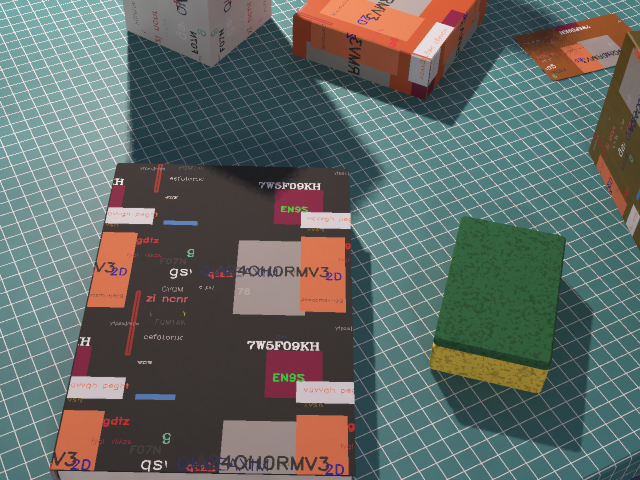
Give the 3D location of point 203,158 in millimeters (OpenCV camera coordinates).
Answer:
(-72, -50, 582)

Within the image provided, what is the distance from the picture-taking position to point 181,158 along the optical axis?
1.907ft

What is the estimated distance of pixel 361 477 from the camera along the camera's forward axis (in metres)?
0.439

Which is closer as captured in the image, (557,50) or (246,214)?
(246,214)

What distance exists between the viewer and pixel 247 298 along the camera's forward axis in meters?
0.465

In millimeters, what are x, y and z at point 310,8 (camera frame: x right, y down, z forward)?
(-6, -155, 636)

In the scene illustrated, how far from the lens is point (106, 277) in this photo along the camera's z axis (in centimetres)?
47.2

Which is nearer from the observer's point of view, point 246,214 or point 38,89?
point 246,214

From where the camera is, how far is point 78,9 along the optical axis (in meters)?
0.684

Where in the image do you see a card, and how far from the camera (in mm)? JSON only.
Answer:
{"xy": [576, 46], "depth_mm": 669}

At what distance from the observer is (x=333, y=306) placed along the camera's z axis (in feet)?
1.521

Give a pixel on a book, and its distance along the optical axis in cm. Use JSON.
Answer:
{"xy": [216, 330], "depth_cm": 45.2}

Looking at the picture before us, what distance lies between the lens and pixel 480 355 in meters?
0.460

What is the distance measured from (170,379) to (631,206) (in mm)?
283

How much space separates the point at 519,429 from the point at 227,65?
32.3 cm

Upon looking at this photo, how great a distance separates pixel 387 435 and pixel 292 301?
0.079m

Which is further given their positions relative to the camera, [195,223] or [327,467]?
[195,223]

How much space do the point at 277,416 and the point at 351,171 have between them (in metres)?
0.201

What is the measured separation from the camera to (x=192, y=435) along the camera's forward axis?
1.355 feet
